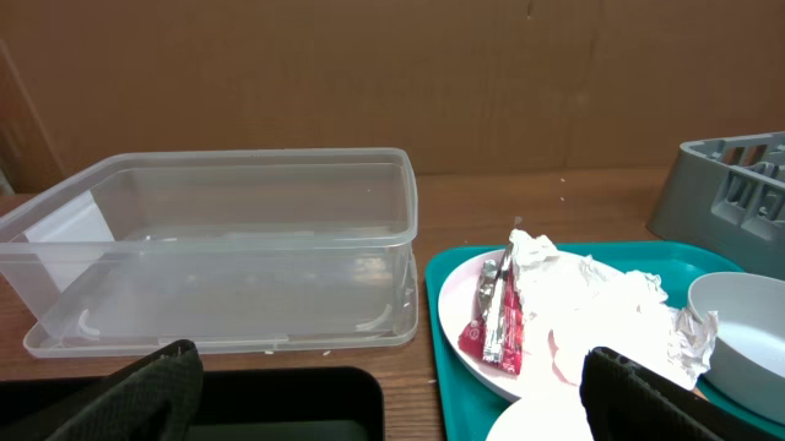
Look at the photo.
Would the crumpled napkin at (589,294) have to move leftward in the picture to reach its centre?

yes

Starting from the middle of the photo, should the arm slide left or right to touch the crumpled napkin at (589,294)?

right

